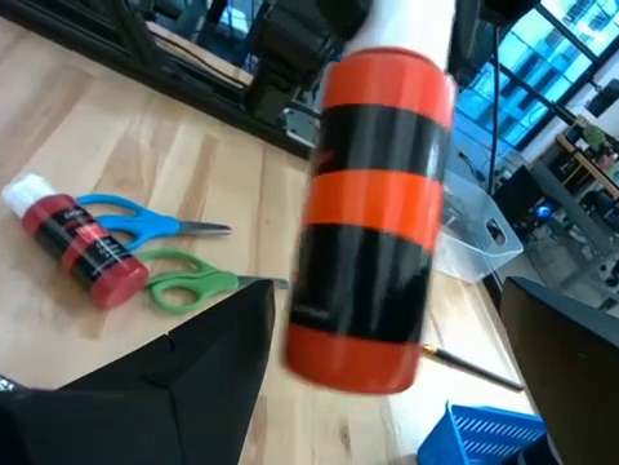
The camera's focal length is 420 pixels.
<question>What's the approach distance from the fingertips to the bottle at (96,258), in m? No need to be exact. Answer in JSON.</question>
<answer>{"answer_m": 0.13}</answer>
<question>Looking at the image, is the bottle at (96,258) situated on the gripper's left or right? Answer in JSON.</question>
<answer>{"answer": "left"}</answer>
